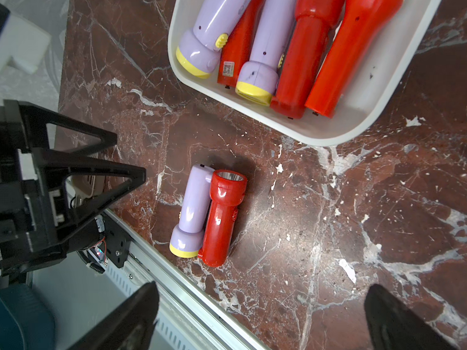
Q1. Figure out whether the white storage box seen at [360, 106] lies left or right of the hand.
A1. I'd say right.

Q2. Work out how far the red flashlight seen at [228, 182] is from the camera's viewpoint. [m]
A2. Somewhere near 0.251 m.

Q3. If I want the fingers aimed exactly at the lilac flashlight seen at [257, 79], how do I shift them without going forward? [m]
A3. You'd go 0.004 m left and 0.071 m up.

Q4. Still short of the lilac flashlight seen at [257, 79] after the jaws advance 0.31 m straight ahead? (yes/no)
A4. No.

